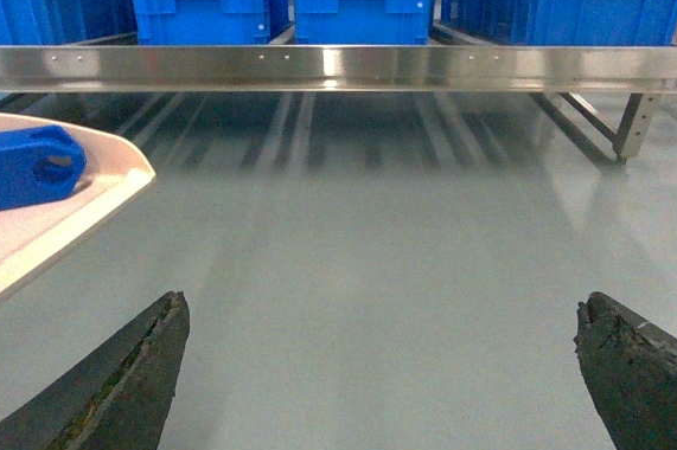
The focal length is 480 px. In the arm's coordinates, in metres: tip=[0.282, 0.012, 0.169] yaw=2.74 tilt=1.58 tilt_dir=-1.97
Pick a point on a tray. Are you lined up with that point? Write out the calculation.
Tray: at (31, 235)
Spot straight below the gripper: below the image
Gap right in the image ≈ -0.192 m
Gap up in the image ≈ 0.153 m
Image right, in the arm's axes = (cos(yaw), sin(yaw)) = (cos(2.74), sin(2.74)) = (-0.920, 0.391)
Image up, in the arm's axes = (-sin(yaw), cos(yaw)) = (-0.391, -0.920)
Move = gap right × image right + gap up × image up = -0.192 × (-0.920, 0.391) + 0.153 × (-0.391, -0.920) = (0.117, -0.216) m
Target = tip + move = (0.282, 0.012) + (0.117, -0.216) = (0.399, -0.204) m
Length of the move = √(0.117² + (-0.216)²) = 0.246 m
Lined up (within 0.02 m)? 0.246 ≥ 0.02, so no
